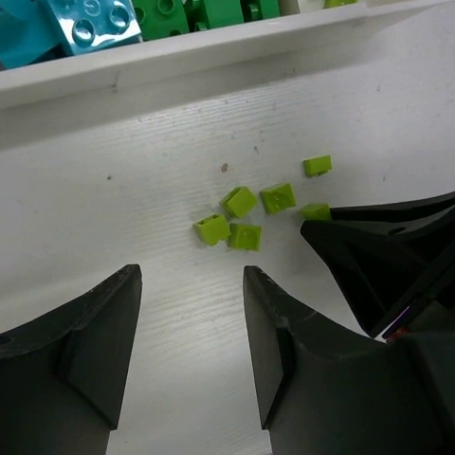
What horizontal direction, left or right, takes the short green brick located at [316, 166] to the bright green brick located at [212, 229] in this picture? left
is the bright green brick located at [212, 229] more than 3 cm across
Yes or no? no
